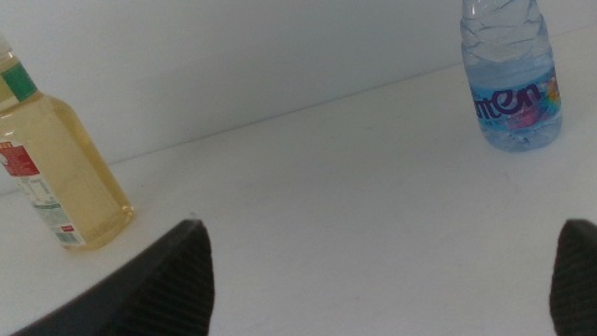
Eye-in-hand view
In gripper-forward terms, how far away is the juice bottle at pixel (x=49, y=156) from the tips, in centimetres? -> 33.4 cm
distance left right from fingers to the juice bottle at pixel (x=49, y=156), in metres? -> Left by 0.265 m
